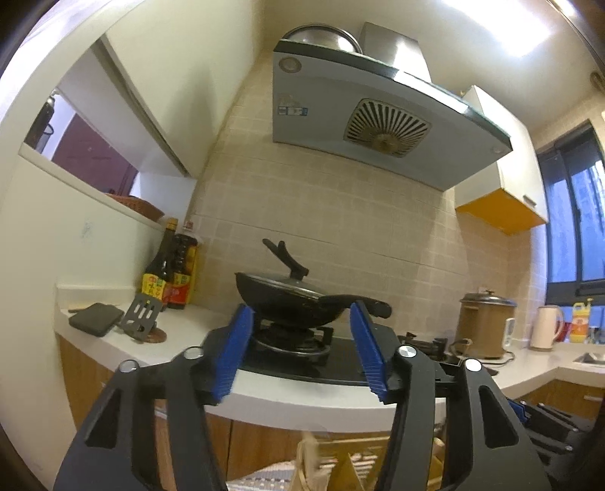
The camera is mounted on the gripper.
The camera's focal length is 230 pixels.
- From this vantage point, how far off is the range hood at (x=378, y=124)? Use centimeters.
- About 73.9 cm.
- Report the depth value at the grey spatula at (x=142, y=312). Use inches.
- About 13.6 in.
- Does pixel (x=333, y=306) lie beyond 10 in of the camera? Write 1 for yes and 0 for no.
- 1
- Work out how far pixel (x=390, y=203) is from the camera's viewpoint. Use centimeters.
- About 97.3 cm.
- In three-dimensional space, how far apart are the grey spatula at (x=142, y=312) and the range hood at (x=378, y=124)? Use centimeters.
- About 91.0 cm.
